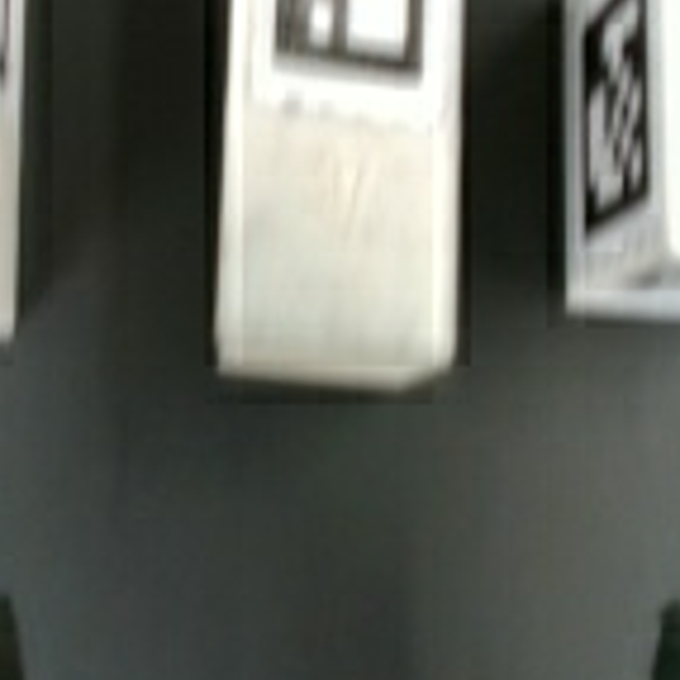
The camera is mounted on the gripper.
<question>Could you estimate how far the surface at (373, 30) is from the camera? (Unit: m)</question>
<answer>0.094</answer>
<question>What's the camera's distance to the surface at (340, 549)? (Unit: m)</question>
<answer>0.123</answer>
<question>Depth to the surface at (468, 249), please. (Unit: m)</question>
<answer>0.129</answer>
